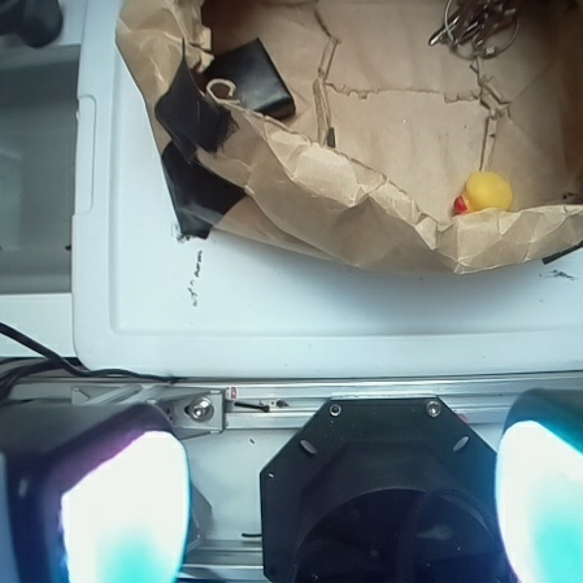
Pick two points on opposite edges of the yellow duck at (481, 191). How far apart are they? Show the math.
Actual size ≈ 3.2 cm
Edges: (463, 193), (511, 188)
Apparent size = √((511 - 463)² + (193 - 188)²) = 48 px
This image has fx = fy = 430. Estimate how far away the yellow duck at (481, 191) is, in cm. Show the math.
Distance = focal length · actual size / apparent size = 430 · 3.2 / 48 = 28.7 cm
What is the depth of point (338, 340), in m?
0.274
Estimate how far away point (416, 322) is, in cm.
27.7
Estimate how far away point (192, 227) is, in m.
0.275
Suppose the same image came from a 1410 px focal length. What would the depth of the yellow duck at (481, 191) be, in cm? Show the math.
Distance = focal length · actual size / apparent size = 1410 · 3.2 / 48 = 94.0 cm
